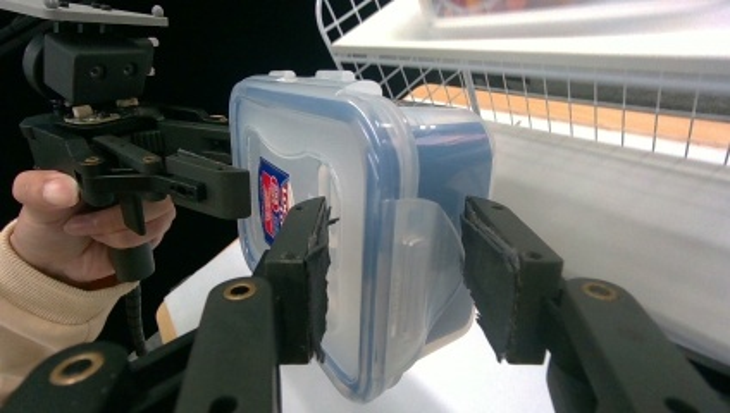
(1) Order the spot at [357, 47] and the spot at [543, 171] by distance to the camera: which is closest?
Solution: The spot at [357, 47]
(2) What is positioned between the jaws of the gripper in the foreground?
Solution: A plastic container with a lid
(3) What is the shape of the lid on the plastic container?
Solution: Rectangular with rounded corners
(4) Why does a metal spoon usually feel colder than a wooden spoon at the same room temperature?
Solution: Metal conducts heat away from the hand more quickly than wood does.
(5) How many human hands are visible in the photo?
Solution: One hand
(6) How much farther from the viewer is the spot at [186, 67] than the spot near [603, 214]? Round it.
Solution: 69 centimetres
